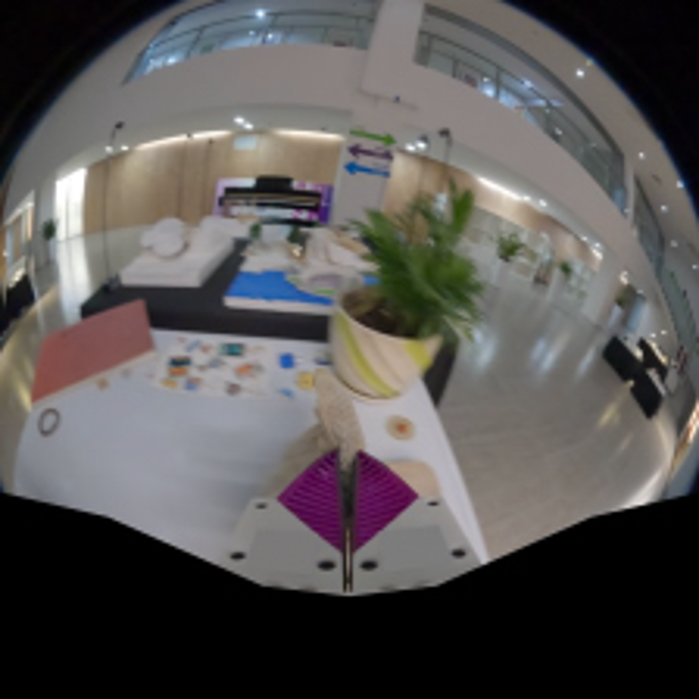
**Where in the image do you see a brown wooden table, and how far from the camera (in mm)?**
Not in view

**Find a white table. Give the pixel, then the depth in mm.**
(219, 422), 359 mm

